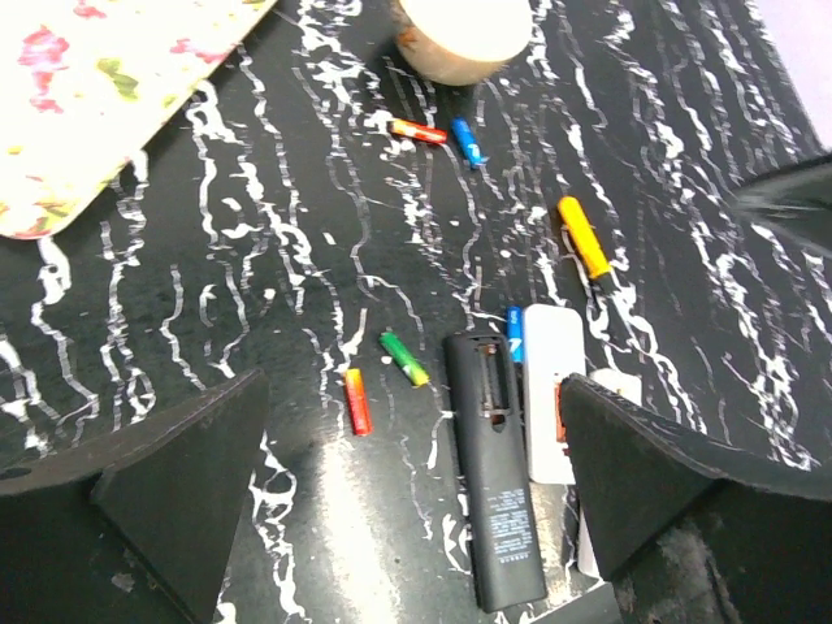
Q: Is the fingertip distance to the green battery at pixel (404, 359) shorter than 30 centimetres? Write 1 for yes and 0 for no.
A: 1
Q: How long is a straight line from the fingertips to the black remote in cm? Answer in a sentence.
A: The separation between the fingertips and the black remote measures 21.7 centimetres.
Q: Lateral shift needed to align the end effector with the red battery at pixel (419, 130) in cm? Answer in a sentence.
A: The sideways correction needed to align the end effector with the red battery at pixel (419, 130) is 0.1 centimetres right.
Q: What's the distance from my viewpoint to the red battery at pixel (419, 130) in cm? Answer in a sentence.
A: The red battery at pixel (419, 130) has a depth from the camera of 40.4 centimetres.
Q: Report the distance the red-and-orange battery at pixel (356, 401) lies ahead of the fingertips along the gripper's heading. Give it in cm. Answer in a sentence.
A: Along where the gripper points, the separation between its tips and the red-and-orange battery at pixel (356, 401) is 8.9 centimetres.
Q: So is the red-and-orange battery at pixel (356, 401) left of the fingers, or right of them? Answer in a sentence.
A: With respect to the fingers, the red-and-orange battery at pixel (356, 401) is located on the left.
